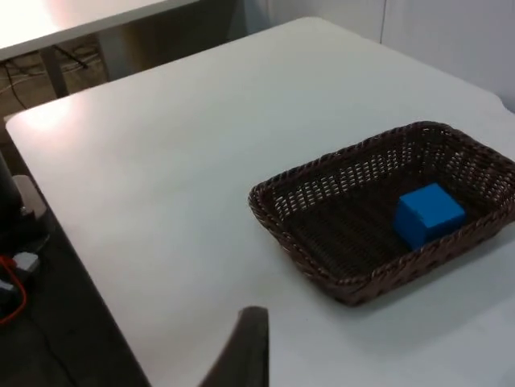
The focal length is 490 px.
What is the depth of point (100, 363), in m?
1.40
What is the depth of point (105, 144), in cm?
76.8
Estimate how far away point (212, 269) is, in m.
0.56
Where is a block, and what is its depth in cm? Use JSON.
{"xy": [428, 213], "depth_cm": 52.4}
